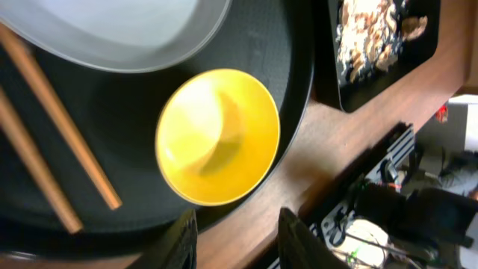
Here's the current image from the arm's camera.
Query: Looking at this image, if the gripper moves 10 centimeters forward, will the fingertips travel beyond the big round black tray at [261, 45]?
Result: No
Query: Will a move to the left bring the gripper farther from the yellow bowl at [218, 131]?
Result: No
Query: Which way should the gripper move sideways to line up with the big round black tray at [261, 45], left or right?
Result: Right
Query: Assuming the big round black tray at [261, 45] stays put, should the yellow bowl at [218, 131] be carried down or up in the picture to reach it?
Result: Up
